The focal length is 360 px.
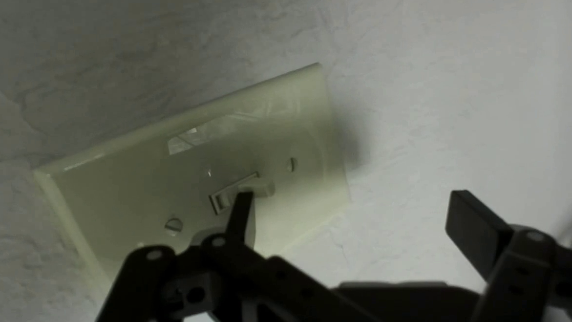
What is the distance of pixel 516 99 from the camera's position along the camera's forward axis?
0.939 feet

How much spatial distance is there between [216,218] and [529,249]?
0.376 ft

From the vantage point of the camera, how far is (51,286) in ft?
0.419

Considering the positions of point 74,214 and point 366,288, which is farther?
point 74,214

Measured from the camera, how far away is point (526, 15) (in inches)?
10.65

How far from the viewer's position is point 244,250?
0.109 metres

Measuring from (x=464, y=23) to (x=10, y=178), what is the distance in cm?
25.3

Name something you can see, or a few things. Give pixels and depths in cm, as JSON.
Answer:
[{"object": "switch", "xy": [226, 175], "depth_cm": 15.6}]

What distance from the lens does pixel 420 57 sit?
8.43 inches

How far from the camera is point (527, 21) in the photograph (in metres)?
0.272

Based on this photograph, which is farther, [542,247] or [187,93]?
[187,93]

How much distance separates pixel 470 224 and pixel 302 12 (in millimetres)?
116

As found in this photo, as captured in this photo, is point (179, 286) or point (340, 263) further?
point (340, 263)

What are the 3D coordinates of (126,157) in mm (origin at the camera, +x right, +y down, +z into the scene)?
(-59, -1, 132)

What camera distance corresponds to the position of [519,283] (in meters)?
0.088

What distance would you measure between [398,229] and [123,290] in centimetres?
18.4

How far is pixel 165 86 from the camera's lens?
0.137 meters

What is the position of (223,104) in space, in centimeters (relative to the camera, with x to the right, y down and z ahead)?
(-2.6, -2.4, 15.0)
